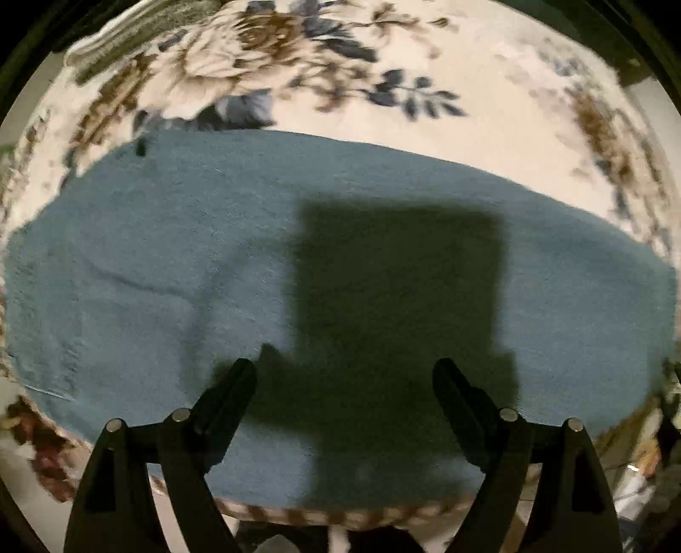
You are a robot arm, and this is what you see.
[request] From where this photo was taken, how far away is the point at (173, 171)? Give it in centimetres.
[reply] 13.0
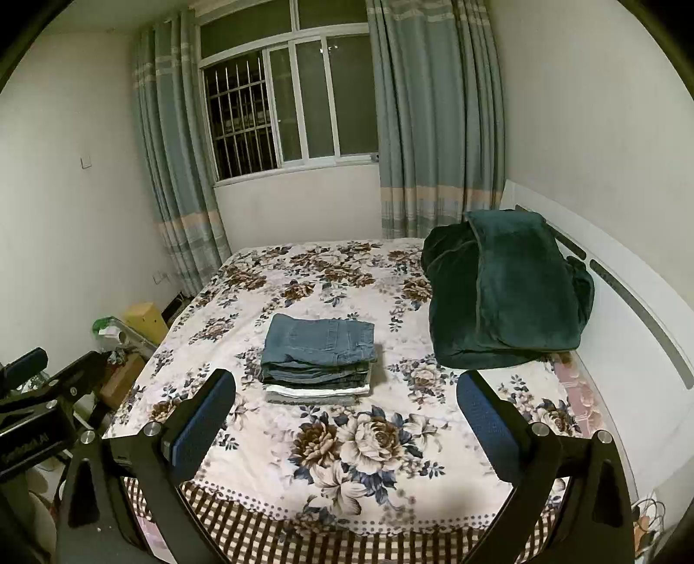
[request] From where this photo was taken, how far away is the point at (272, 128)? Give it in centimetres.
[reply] 153.1
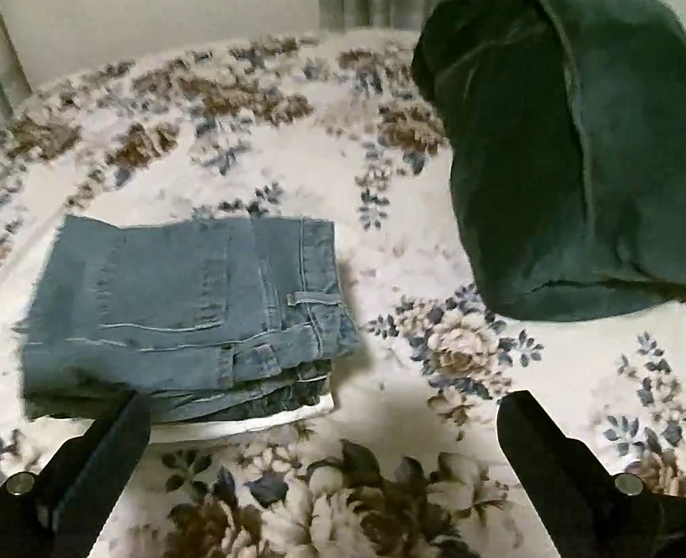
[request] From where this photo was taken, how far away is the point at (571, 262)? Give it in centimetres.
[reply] 40.9
